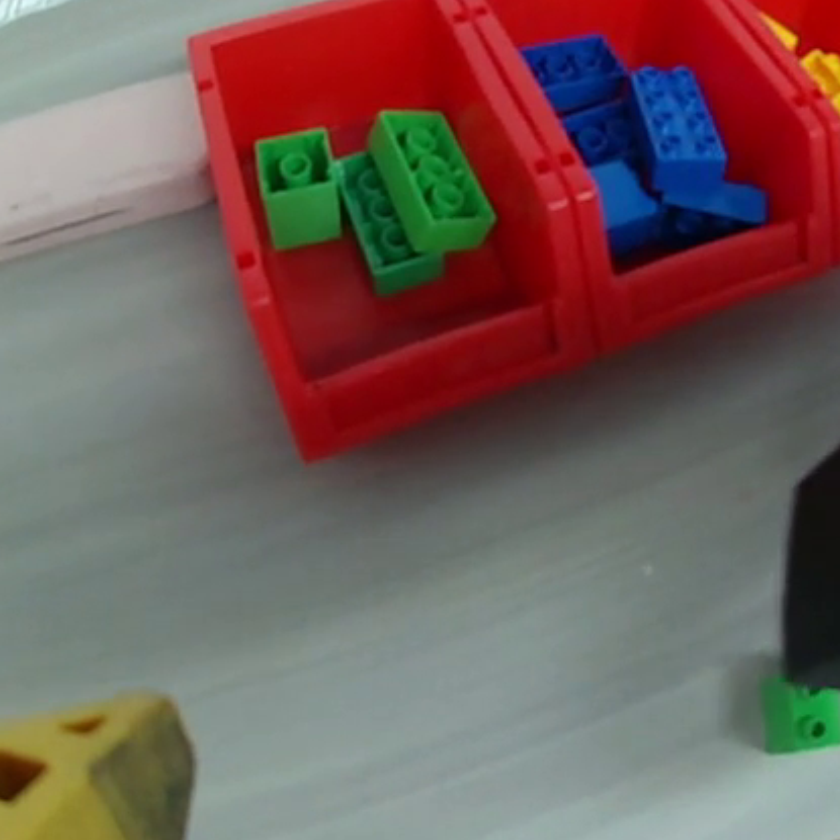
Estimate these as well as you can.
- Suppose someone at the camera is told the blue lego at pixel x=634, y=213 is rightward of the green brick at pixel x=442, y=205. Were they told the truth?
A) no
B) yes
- B)
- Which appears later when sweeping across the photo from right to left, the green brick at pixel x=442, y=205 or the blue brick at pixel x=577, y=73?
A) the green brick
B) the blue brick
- A)
